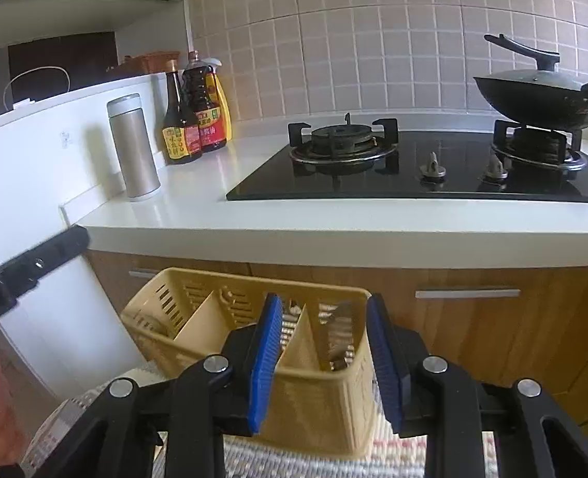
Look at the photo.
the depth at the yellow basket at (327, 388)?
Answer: 15.9 centimetres
